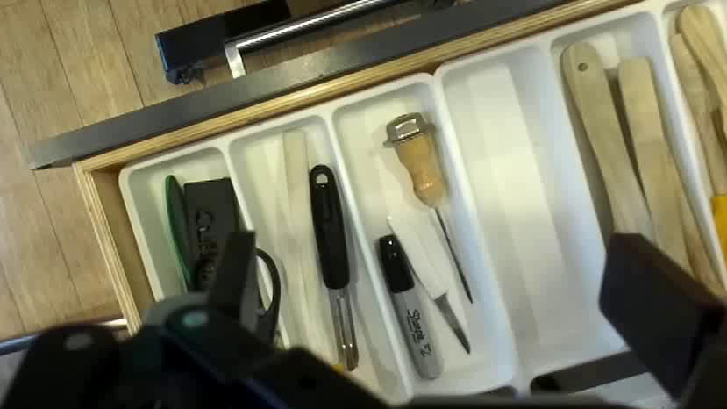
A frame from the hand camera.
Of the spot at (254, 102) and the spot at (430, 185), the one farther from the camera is the spot at (430, 185).
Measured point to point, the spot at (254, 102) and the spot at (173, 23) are 34 inches apart.
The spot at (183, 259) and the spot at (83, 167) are 5 inches apart.
